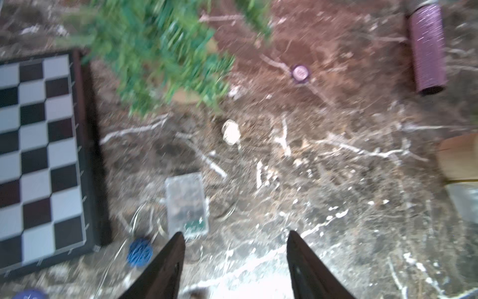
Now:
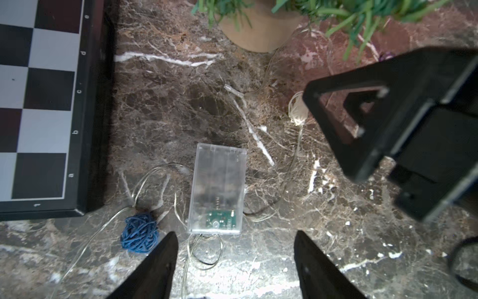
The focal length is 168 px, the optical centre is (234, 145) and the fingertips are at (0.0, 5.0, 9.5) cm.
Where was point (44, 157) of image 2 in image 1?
[68, 220]
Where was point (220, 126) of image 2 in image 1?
[181, 162]
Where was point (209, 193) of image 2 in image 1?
[183, 211]
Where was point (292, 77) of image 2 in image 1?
[225, 109]
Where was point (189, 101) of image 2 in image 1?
[155, 151]
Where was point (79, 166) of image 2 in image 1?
[91, 219]
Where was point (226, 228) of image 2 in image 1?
[196, 232]
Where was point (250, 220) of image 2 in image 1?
[218, 221]
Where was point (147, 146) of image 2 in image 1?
[134, 192]
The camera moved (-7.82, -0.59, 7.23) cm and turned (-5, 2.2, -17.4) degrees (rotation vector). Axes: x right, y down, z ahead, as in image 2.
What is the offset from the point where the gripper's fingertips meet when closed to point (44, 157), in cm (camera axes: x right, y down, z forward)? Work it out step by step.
Match in image 1: (68, 220)
Lens distortion: small
With the camera's turn undone = (68, 220) rotated by (5, -2.2, 17.4) degrees = (45, 152)
Disparity in y = 152 − 157 = -5 px, too small to triangulate
Depth ≈ 12.7 cm
Right of the camera = (x − centre x) × depth ÷ focal length = (44 − 234) × 12.7 ÷ 168 = -14.4 cm
Down from the camera = (y − centre y) × depth ÷ focal length = (157 − 145) × 12.7 ÷ 168 = 0.9 cm
Offset = (right, down, depth) − fingertips = (-14.4, 0.9, 12.7) − (0.0, 5.0, 9.5) = (-14.4, -4.1, 3.2) cm
If I closed now, would that point be between the fingertips? no
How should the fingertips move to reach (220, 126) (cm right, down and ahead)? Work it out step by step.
Match in image 1: (181, 162)
Lens distortion: small
With the camera's turn undone = (181, 162) rotated by (5, -2.2, 17.4) degrees = (173, 130)
Disparity in x = 173 − 220 = -47 px
Pixels from centre = 173 − 234 = -61 px
Depth = (focal length × move right − pixels from centre × move ahead) ÷ disparity = (168 × (-7.82) − (-61) × 7.23) ÷ (-47) = (-1313.76 − (-441.03)) ÷ (-47) = -872.73 ÷ (-47) = 18.6 cm
Right of the camera ≈ -1.6 cm
Down from the camera ≈ -1.9 cm
Offset = (right, down, depth) − fingertips = (-1.6, -1.9, 18.6) − (0.0, 5.0, 9.5) = (-1.6, -6.9, 9.1) cm
If I closed now, would that point be between the fingertips? no
